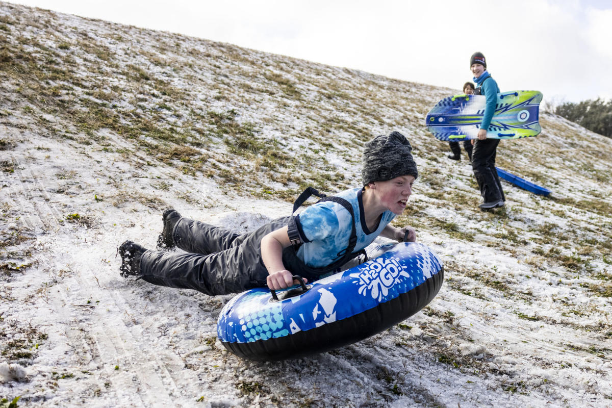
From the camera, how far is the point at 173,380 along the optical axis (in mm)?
2381

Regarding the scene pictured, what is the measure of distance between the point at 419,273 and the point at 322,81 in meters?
13.9

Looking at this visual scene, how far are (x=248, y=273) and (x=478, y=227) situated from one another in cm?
475

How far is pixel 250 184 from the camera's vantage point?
22.3 feet

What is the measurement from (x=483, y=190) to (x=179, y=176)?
17.1ft

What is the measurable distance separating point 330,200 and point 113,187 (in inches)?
154

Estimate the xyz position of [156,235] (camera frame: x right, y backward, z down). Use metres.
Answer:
(-1.62, -4.39, 0.35)

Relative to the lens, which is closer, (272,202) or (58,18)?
(272,202)

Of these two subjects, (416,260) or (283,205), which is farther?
(283,205)

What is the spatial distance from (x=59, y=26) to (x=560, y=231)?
13.8 metres

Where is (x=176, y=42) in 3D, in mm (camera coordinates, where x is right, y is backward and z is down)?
(-4616, -14406, -5763)

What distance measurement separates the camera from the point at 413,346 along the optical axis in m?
3.12

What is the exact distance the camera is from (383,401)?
243cm

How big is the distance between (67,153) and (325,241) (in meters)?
5.07

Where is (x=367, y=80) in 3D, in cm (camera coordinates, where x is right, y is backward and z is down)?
(279, -1834, -562)

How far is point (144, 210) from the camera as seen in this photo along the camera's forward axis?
16.5 ft

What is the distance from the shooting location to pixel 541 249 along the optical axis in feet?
18.9

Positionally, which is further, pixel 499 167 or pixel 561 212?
pixel 499 167

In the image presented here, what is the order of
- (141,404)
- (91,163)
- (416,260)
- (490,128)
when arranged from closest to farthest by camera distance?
(141,404) < (416,260) < (91,163) < (490,128)

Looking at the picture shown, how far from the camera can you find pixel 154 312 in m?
3.09

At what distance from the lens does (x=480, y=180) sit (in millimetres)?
7098

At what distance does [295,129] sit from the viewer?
33.0ft

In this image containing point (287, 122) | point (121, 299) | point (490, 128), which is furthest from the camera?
point (287, 122)
